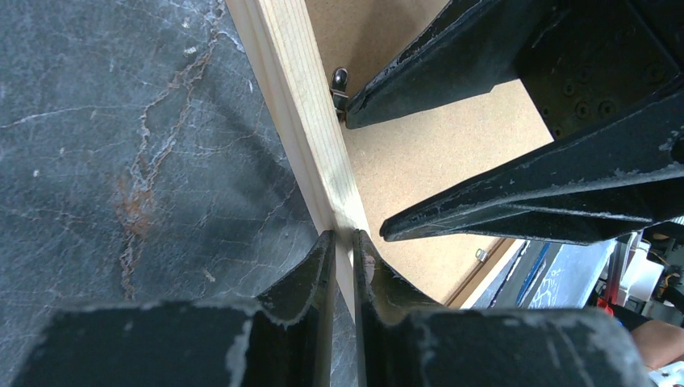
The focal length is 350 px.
The distance from the camera to the metal clip at (340,76) is five inches.
